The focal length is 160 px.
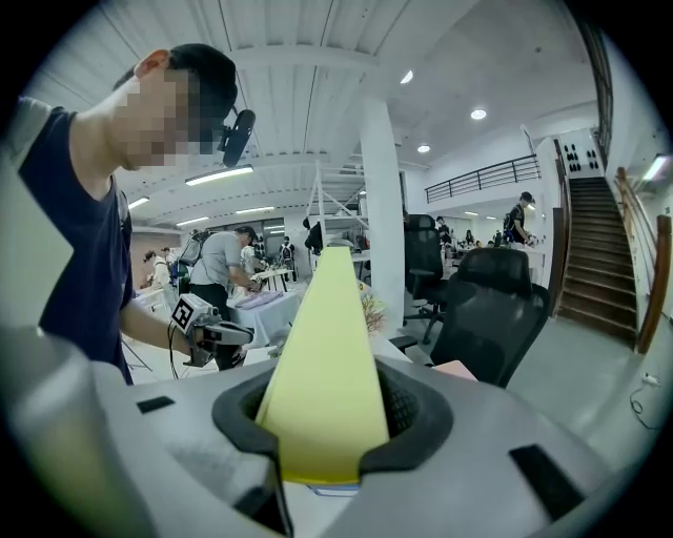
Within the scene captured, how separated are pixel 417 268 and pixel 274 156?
2876 millimetres

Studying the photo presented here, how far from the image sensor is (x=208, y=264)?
1.087 metres

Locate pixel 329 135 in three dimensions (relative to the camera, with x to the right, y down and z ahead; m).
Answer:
(-0.109, -2.094, 1.927)

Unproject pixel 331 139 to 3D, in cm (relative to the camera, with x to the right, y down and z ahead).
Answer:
(-8.0, -211.5, 203.5)

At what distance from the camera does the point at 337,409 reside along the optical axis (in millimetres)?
59

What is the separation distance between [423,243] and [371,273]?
0.622m

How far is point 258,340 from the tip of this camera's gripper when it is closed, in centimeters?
158.8

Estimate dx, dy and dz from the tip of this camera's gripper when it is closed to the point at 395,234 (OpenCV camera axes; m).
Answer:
(0.526, -0.406, 1.224)

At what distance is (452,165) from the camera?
186.60 inches

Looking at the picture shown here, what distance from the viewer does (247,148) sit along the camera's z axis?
74.82 inches

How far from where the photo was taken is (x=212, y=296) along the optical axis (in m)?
1.131

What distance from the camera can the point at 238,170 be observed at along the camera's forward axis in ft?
6.576

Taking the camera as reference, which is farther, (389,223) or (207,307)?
(389,223)

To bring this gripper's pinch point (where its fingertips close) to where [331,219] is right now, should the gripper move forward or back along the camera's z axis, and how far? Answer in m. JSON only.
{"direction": "forward", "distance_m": 1.321}

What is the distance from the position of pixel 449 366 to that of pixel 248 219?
18.781 feet

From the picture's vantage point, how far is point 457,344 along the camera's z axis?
0.672 m

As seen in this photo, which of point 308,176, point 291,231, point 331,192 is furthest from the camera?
point 291,231

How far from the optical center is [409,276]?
57.31 inches

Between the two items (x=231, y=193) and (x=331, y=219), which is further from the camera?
(x=231, y=193)

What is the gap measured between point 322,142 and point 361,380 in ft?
9.783

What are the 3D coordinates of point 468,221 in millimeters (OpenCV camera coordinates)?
(5460, -2234, 5319)

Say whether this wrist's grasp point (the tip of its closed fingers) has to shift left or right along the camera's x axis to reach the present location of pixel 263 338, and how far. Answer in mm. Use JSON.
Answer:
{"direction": "left", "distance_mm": 695}

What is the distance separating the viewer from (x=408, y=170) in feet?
18.379

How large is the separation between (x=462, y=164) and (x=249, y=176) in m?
7.097

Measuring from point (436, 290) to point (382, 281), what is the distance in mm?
483

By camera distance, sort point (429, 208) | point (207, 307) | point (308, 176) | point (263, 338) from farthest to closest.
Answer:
point (429, 208) > point (308, 176) > point (263, 338) > point (207, 307)

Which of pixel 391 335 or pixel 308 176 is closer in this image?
pixel 391 335
